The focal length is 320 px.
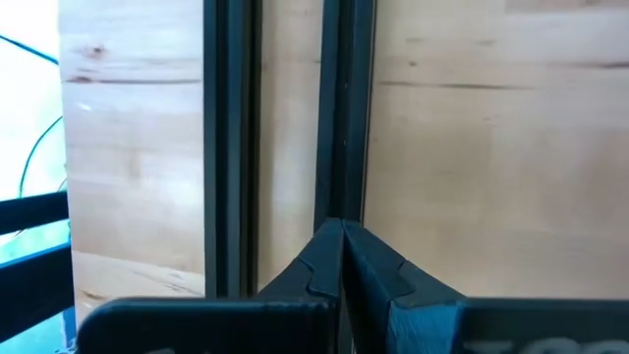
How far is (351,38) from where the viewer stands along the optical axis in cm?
13.8

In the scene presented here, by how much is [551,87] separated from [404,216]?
0.265 feet

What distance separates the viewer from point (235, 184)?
0.155 meters

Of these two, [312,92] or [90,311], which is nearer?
[312,92]

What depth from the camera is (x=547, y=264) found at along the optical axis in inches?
5.40

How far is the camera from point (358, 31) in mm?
135

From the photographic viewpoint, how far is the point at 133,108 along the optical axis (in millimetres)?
184

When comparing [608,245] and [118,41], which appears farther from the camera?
[118,41]

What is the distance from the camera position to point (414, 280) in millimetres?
64

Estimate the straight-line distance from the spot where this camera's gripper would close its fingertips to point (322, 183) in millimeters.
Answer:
43

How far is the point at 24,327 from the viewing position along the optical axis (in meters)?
0.324

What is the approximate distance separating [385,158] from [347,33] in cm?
5.8

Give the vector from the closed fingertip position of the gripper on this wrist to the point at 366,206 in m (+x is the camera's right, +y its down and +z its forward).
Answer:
(0.014, -0.006, 0.046)

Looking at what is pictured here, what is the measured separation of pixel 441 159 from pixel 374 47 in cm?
5.9

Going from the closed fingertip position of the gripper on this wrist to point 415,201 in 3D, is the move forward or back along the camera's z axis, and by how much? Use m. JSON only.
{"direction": "forward", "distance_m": 0.039}

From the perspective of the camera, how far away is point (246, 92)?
0.153 meters

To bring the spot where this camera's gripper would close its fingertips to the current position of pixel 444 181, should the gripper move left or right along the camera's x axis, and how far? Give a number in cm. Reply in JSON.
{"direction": "right", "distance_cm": 4.8}

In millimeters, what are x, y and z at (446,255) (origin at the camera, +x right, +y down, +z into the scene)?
(61, 35, 148)

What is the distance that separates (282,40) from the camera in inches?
6.08

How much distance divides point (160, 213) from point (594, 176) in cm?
21.6

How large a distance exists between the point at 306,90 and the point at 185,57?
0.231 ft

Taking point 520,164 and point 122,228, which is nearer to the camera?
point 520,164

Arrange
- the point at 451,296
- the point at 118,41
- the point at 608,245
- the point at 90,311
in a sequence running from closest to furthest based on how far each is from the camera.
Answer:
the point at 451,296 < the point at 608,245 < the point at 118,41 < the point at 90,311

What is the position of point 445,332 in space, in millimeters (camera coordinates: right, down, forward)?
(17, 20, 41)

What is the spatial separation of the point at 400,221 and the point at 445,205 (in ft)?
0.072

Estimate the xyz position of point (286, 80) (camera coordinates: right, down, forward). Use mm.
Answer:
(-15, -49, 157)

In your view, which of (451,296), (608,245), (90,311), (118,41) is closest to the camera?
(451,296)
